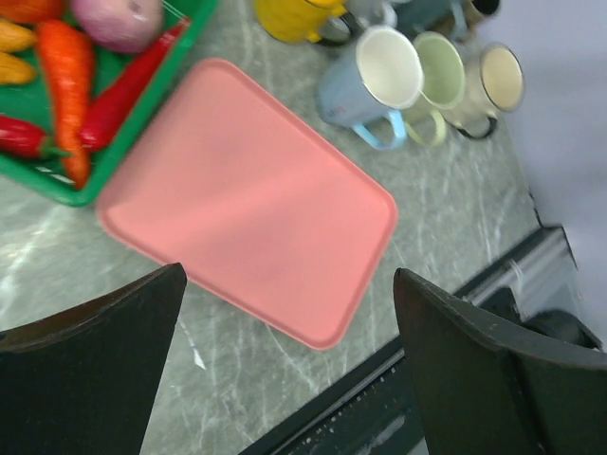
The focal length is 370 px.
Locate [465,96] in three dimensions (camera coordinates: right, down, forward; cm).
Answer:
(21.9, -18.0, 49.5)

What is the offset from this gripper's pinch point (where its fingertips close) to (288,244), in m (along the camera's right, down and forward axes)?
(-0.010, -0.001, 0.285)

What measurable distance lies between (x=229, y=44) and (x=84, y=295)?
0.304 meters

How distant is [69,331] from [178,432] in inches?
13.99

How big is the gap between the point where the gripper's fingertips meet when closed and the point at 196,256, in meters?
0.260

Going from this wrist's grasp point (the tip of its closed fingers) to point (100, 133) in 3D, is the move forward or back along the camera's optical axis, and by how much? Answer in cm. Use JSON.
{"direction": "forward", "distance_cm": 16.4}

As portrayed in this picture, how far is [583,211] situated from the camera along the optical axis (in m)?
0.641

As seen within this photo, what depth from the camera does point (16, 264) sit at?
12.64 inches

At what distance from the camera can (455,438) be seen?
88 mm

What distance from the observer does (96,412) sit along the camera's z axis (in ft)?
0.286

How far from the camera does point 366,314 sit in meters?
0.483

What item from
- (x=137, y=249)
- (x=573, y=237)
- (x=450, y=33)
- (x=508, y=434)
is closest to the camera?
(x=508, y=434)

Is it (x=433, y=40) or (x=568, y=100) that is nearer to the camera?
(x=433, y=40)

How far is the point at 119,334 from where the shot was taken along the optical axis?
0.320 feet

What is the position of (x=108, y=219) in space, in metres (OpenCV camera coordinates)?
(-0.184, -0.010, 0.350)

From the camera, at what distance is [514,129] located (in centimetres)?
66.3

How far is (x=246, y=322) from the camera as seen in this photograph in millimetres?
411

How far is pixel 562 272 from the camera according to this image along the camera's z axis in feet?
2.217

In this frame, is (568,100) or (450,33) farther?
(568,100)

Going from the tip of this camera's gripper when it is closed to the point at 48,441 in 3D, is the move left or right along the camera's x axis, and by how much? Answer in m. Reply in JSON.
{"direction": "left", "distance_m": 0.045}

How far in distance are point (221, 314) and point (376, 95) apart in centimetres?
27.7

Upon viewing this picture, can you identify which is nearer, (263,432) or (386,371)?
(263,432)

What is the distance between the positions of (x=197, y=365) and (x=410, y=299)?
321 millimetres

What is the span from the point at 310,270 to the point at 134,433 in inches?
13.55

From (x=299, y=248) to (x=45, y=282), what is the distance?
10.01 inches

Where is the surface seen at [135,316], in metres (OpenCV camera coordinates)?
(-0.048, 0.025, 0.107)

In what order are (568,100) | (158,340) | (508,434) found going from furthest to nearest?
1. (568,100)
2. (158,340)
3. (508,434)
